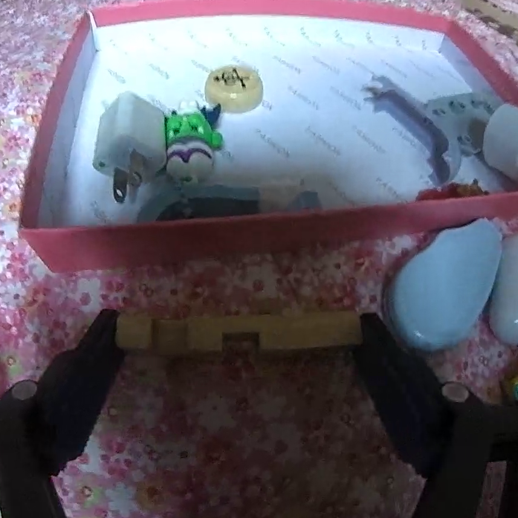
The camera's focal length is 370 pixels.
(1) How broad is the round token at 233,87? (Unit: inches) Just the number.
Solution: 1.2
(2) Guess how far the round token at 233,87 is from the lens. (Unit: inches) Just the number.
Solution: 7.3
